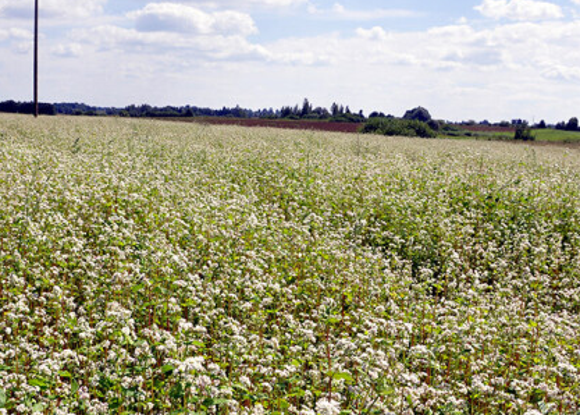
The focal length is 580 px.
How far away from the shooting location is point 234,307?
7423 millimetres

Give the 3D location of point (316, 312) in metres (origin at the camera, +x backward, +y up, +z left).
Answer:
(-7.08, -1.28, -0.32)

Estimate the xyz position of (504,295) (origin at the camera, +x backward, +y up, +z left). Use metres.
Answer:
(-9.86, -1.46, -3.50)

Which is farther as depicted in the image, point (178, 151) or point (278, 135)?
point (278, 135)

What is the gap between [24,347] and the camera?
525 centimetres

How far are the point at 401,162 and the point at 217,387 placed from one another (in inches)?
716

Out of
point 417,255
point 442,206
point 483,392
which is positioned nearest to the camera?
point 483,392

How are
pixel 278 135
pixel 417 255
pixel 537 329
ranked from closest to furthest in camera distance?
pixel 537 329 < pixel 417 255 < pixel 278 135

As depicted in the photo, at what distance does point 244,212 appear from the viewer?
12.3m

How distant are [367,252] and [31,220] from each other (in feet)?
19.8

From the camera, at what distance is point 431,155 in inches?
1036

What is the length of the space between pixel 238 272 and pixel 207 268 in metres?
0.51

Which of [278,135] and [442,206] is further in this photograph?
[278,135]

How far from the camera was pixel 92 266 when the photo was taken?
8253 mm

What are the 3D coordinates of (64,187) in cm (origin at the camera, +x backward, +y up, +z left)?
(-1263, 45, 499)

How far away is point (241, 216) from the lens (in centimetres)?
1176

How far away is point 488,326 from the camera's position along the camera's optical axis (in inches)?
288

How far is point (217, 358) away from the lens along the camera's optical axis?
252 inches

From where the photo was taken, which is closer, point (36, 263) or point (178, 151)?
point (36, 263)

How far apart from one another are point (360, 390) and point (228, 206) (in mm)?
7928

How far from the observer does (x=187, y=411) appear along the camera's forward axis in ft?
12.0

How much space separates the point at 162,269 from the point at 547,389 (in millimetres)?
4586

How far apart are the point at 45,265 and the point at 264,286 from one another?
12.2ft
